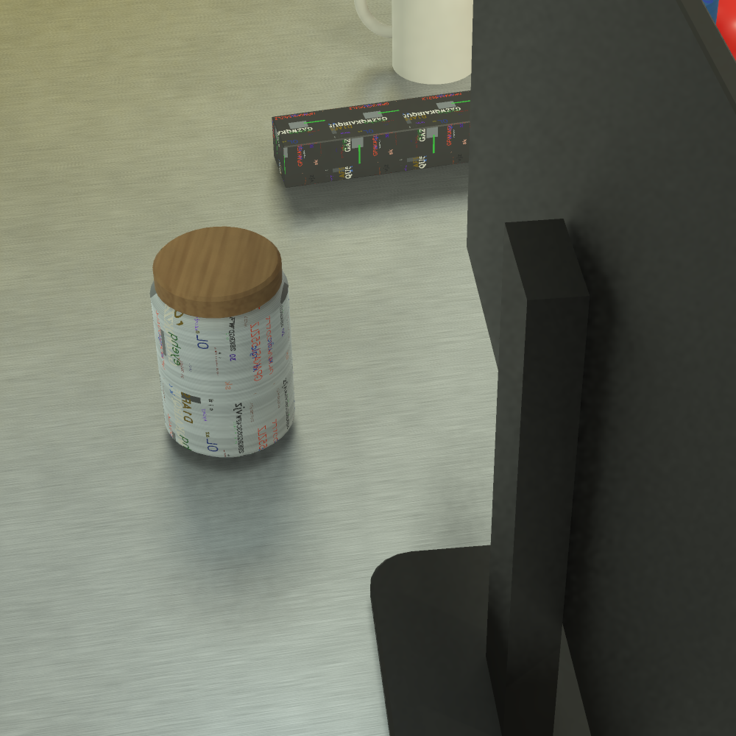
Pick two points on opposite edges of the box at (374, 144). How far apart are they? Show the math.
Physical size ~ 5.4 cm
Edge pixels: (369, 103), (379, 173)
Size in the image = sqrt((379 - 369)**2 + (173 - 103)**2) = 71 px
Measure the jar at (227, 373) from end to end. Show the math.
Physical size ~ 13.6 cm
Edge pixels: (212, 226), (237, 456)
Size in the image = sqrt((237 - 212)**2 + (456 - 226)**2) = 231 px
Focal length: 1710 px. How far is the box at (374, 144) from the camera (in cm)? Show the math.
Depth = focal length * physical size / size in the image = 1710 * 5.4 / 71 = 130.1 cm
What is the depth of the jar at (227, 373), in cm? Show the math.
Depth = focal length * physical size / size in the image = 1710 * 13.6 / 231 = 100.7 cm
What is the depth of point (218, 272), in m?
0.96
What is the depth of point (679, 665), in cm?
57.8
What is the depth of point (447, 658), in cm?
88.5
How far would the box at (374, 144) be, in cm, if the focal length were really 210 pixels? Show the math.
Depth = focal length * physical size / size in the image = 210 * 5.4 / 71 = 16.0 cm
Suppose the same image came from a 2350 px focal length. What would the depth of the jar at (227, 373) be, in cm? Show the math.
Depth = focal length * physical size / size in the image = 2350 * 13.6 / 231 = 138.4 cm
